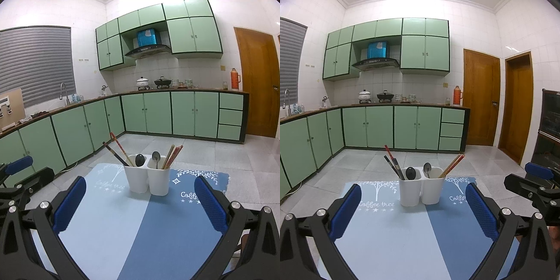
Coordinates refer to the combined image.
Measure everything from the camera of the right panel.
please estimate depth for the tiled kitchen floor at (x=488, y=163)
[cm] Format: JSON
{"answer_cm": 185.6}
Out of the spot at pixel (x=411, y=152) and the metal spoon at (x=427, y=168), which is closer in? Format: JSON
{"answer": "metal spoon at (x=427, y=168)"}
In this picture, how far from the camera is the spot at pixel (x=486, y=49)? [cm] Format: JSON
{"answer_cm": 206.6}
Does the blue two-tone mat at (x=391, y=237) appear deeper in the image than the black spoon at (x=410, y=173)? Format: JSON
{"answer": false}
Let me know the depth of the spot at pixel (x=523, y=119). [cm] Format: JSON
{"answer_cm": 191.5}
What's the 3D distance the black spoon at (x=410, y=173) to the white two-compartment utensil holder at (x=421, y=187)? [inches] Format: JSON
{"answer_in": 2.4}
